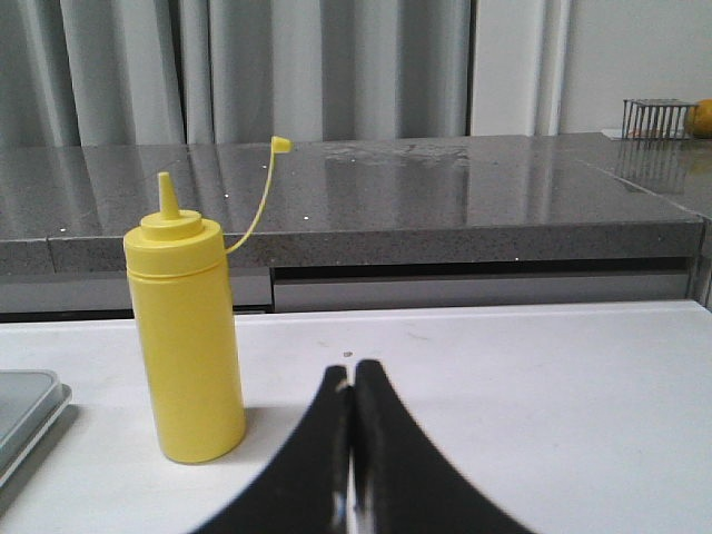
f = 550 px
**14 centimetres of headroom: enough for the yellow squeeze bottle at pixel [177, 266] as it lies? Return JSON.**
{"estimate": false}

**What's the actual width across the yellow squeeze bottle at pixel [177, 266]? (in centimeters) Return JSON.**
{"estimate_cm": 5.7}

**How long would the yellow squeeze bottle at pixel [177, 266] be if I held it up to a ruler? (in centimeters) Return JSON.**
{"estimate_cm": 19.7}

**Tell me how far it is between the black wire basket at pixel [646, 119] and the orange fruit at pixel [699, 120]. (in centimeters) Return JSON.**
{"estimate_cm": 8.5}

